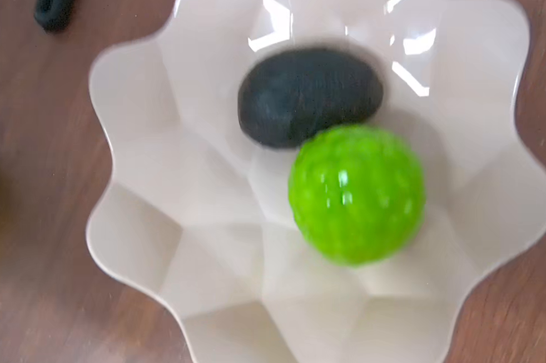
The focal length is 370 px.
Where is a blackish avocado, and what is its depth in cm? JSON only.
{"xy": [310, 90], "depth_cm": 21.3}
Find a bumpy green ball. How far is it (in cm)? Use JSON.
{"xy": [358, 195], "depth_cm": 18.4}
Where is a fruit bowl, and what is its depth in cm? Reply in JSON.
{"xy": [191, 231], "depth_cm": 23.7}
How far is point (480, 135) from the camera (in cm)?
21.7
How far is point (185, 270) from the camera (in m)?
0.220
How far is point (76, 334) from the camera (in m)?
0.273
